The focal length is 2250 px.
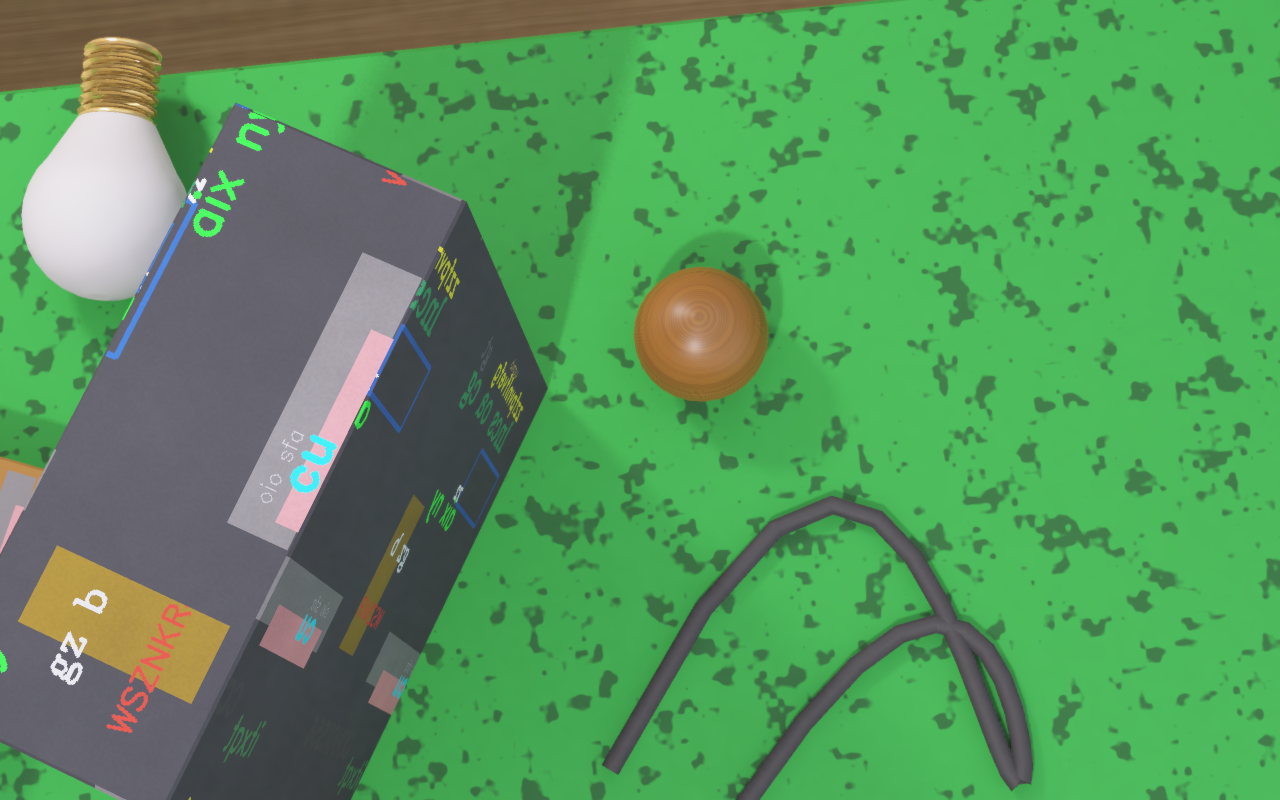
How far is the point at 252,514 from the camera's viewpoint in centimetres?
52.7

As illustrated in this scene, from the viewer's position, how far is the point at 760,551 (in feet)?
2.337

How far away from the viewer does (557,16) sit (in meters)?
1.372

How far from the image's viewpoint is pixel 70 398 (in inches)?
29.27

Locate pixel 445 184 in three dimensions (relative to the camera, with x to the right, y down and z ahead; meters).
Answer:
(-0.065, -0.072, 0.752)

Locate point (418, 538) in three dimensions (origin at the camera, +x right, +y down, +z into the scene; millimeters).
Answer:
(-64, 40, 645)

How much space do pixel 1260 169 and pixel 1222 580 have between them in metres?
0.137

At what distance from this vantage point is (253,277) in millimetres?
541

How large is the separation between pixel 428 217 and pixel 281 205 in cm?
3.6

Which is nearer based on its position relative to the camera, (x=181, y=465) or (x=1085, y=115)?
(x=181, y=465)

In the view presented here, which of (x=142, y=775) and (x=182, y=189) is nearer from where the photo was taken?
(x=142, y=775)

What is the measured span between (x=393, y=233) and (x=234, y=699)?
0.384ft

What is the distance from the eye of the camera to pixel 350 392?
1.748 ft

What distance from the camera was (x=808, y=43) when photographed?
0.756m

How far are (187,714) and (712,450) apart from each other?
0.251 meters

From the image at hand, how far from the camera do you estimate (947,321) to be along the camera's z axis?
28.79 inches

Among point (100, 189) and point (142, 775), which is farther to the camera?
point (100, 189)
